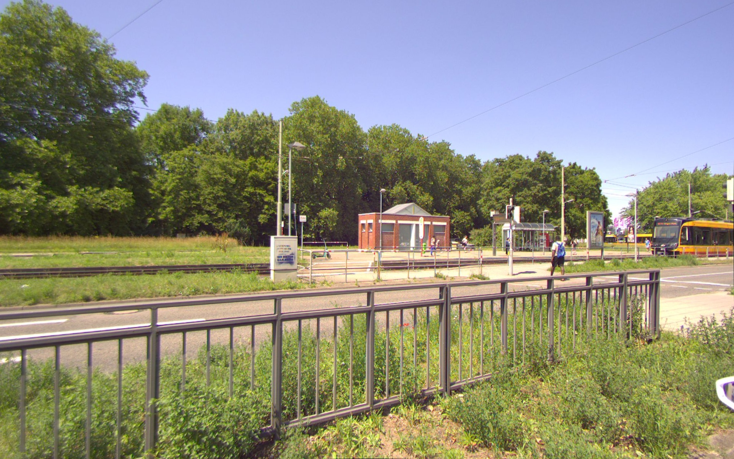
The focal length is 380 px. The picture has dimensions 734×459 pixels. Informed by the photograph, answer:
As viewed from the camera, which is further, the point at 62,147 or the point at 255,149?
the point at 255,149

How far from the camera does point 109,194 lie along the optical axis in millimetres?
36323

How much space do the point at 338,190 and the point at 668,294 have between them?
52.5 m

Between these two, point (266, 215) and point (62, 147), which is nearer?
point (62, 147)

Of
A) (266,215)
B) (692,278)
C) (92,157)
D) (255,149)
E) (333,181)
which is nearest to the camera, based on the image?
(692,278)

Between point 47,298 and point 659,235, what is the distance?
3974cm

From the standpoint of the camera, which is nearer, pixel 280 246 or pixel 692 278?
pixel 280 246

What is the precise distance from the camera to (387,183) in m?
72.7

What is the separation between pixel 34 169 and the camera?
3247 cm

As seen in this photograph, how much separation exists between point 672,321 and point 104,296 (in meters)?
11.4

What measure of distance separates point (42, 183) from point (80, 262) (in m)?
24.5

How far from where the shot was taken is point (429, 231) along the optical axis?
3563 centimetres

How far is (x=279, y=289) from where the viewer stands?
35.2 ft

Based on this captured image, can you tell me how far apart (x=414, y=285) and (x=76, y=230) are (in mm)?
36907

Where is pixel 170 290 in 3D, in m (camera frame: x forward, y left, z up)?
(9.41, 4.99, -1.40)

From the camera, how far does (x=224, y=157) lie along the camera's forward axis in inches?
1940

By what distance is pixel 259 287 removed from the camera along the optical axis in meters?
10.5

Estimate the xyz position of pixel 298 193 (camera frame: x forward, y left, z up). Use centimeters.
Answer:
(6060, 1149, 604)

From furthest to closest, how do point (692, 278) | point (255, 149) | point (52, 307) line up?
point (255, 149) → point (692, 278) → point (52, 307)

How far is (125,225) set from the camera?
132ft

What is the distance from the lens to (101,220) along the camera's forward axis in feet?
123

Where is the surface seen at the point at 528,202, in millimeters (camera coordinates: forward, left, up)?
(59293, -25048, 4424)

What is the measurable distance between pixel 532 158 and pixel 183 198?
51.9 m
